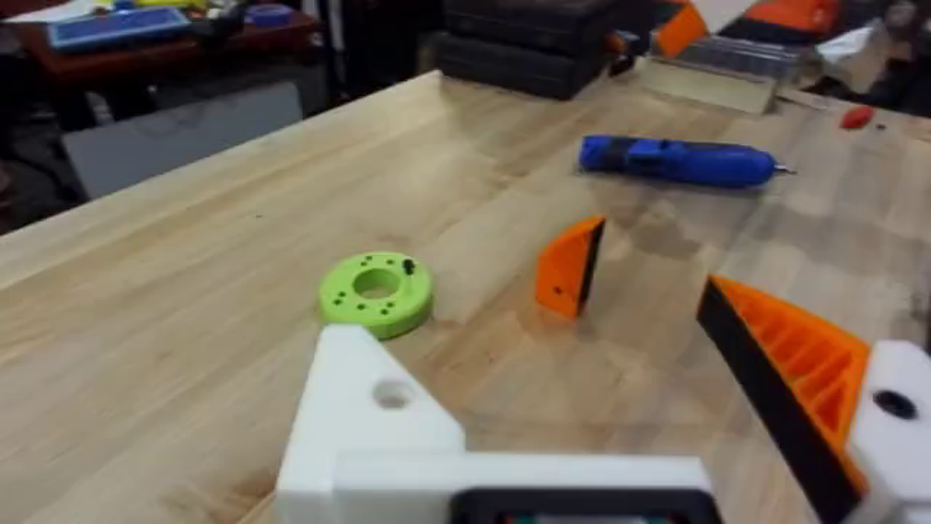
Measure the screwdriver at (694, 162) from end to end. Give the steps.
True span ≈ 25.5 cm
Opposite edges: (581, 153), (791, 171)
Span in pixels = sqrt((791 - 581)^2 + (171 - 153)^2) = 211 px
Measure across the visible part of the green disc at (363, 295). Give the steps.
True span ≈ 8.7 cm
Opposite edges: (319, 295), (431, 295)
Span in pixels = 431 - 319 = 112 px
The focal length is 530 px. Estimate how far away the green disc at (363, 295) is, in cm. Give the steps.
Depth = focal length * true span / span in pixels = 530 * 8.7 / 112 = 41.2 cm
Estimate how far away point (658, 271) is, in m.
0.472
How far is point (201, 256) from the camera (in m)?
0.480
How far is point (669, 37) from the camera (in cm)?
37.0
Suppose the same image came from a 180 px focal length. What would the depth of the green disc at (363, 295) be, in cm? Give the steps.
Depth = focal length * true span / span in pixels = 180 * 8.7 / 112 = 14.0 cm
